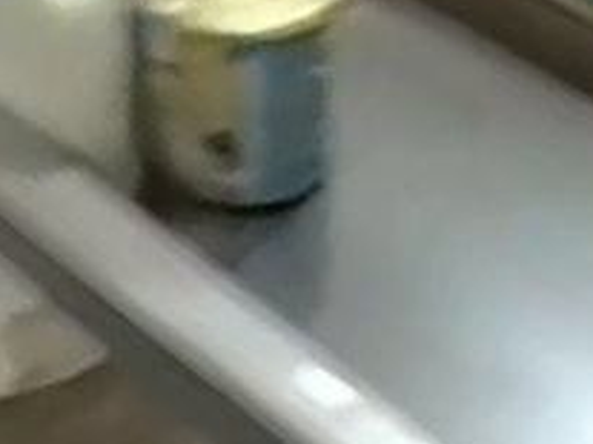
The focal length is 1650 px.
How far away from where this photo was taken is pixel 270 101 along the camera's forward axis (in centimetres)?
66.7

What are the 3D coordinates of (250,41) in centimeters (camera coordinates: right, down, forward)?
(-1.8, -7.1, 64.7)

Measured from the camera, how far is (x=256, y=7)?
25.59 inches

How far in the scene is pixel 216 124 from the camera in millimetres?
667

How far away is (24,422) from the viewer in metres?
0.896

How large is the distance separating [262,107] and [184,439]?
350mm

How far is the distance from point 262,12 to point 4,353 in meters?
0.401

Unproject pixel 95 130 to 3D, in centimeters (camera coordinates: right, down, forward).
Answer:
(-8.1, -3.7, 66.5)

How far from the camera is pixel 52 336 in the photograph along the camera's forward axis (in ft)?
3.254

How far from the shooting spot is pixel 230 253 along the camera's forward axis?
709mm

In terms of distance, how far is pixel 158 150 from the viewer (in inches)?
26.96

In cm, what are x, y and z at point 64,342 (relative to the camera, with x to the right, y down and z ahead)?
(-14.0, 7.3, 99.2)

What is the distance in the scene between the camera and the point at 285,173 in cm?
69.1

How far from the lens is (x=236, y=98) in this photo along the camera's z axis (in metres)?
0.659
